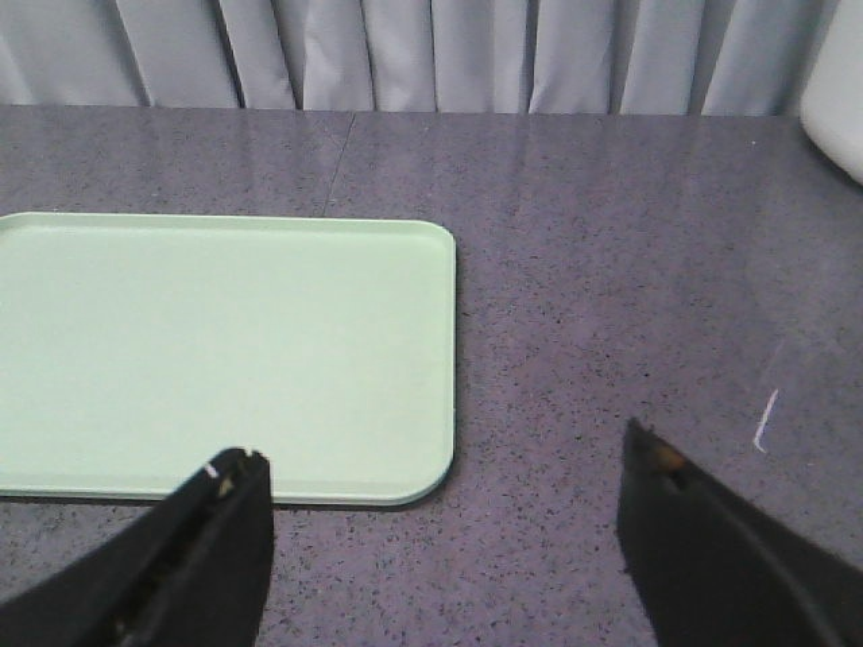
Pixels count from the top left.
right of the claw: the tray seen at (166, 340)? Reply YES or NO.
=> NO
Guess how far the tray is from the lens.
=> 43.2 centimeters
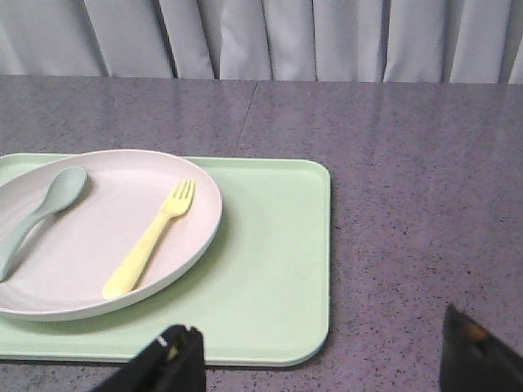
right of the claw: the grey-green spoon? Reply YES or NO.
=> NO
Guess how far the small pale-yellow plastic fork is from the lens.
=> 39.7 centimeters
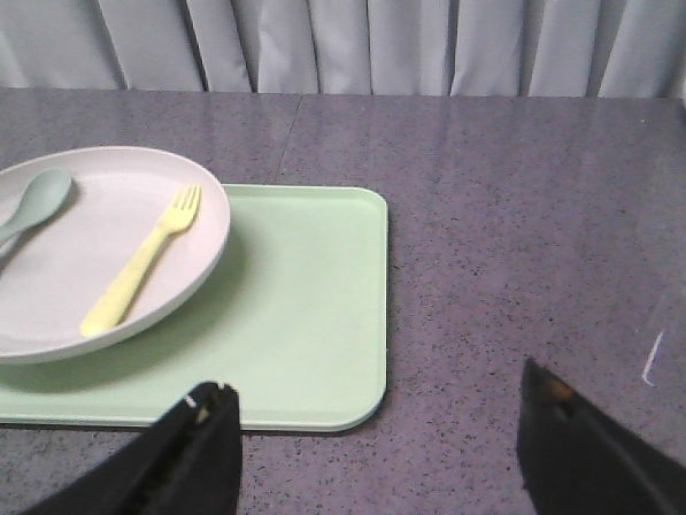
right of the claw: the plate seen at (58, 267)? Reply YES or NO.
=> NO
Guess how far the plate seen at (58, 267) is from the lens.
=> 45.1 centimeters
